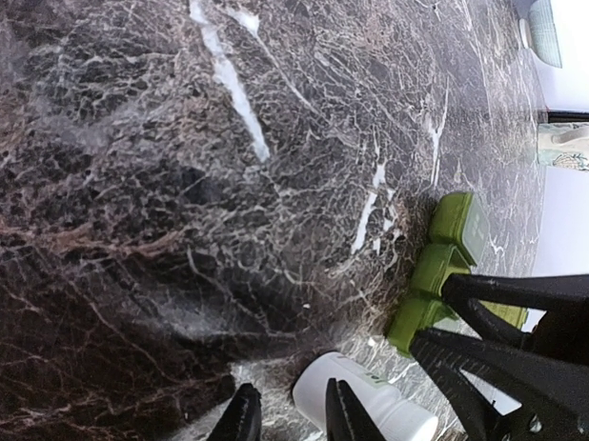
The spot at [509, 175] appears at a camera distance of 30 centimetres.
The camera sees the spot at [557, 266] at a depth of 59 centimetres.
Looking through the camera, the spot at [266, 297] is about 10 centimetres away.
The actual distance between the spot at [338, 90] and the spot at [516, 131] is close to 32 centimetres.
